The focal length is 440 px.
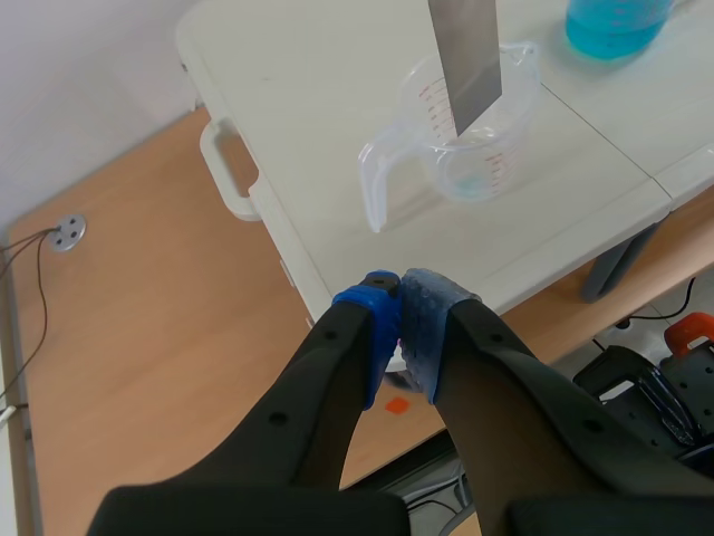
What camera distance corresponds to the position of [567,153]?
34.8 centimetres

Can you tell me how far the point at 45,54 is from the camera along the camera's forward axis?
0.637m

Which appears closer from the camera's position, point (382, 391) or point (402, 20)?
point (402, 20)

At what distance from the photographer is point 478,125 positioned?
0.363 meters

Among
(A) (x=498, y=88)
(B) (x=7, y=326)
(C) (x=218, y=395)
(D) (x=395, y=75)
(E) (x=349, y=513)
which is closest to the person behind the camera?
(E) (x=349, y=513)

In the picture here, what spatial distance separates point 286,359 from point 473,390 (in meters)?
0.504

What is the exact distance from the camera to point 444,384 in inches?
4.13

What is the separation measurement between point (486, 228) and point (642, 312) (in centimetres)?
60.8

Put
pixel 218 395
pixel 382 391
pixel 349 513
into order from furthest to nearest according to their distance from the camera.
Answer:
pixel 218 395, pixel 382 391, pixel 349 513

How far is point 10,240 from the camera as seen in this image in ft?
2.585

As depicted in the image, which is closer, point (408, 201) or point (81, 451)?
point (408, 201)

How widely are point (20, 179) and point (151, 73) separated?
297 mm

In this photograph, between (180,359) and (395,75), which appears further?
(180,359)

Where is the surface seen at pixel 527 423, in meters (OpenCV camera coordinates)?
(0.027, 0.024, 0.072)

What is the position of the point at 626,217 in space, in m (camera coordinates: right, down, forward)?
(0.193, -0.043, 0.316)

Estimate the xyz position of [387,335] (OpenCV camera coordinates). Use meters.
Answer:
(0.007, 0.016, 0.116)

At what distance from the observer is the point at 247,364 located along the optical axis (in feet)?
1.910

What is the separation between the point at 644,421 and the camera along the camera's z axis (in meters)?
0.414

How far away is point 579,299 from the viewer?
1.657ft

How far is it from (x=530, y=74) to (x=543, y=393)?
0.892 feet

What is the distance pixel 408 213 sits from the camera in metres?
0.364

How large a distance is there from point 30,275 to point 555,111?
0.829 metres

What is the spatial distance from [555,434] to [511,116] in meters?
0.303
